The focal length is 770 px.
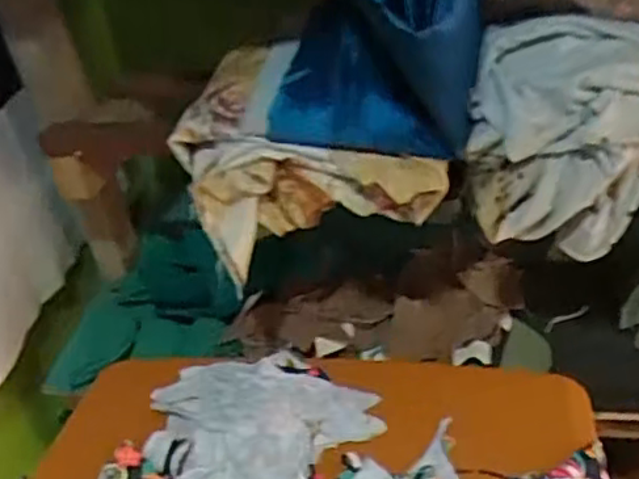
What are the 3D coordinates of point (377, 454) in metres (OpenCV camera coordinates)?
(0.050, 0.187, 0.651)

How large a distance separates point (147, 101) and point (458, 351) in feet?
1.67

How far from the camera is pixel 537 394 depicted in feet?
2.19

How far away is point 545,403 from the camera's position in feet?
2.19

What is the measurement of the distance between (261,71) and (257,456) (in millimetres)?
373

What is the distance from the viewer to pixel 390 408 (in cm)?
66.4

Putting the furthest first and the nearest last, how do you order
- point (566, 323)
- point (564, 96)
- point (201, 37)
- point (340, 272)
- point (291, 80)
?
point (201, 37), point (340, 272), point (566, 323), point (291, 80), point (564, 96)

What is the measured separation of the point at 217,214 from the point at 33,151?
1.118 feet

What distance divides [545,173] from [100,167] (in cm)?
53.1

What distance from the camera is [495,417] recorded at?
0.66 meters

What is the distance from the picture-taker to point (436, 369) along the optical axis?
690 millimetres

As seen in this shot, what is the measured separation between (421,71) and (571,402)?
12.59 inches

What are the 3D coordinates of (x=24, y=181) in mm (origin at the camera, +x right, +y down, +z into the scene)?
(-349, -66, 955)

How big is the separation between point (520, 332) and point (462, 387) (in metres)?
0.20

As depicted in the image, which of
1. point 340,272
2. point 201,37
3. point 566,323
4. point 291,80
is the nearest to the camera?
point 291,80

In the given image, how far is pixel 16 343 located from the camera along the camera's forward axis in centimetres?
92.1

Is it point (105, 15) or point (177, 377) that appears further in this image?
point (105, 15)

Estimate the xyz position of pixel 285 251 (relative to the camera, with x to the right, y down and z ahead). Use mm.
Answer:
(-38, 15, 887)

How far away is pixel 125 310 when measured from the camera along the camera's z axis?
0.95 meters

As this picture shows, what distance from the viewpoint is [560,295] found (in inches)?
34.13

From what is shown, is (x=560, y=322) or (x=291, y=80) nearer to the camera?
(x=291, y=80)

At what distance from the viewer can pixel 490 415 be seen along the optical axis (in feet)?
2.18

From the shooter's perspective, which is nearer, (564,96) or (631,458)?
(564,96)
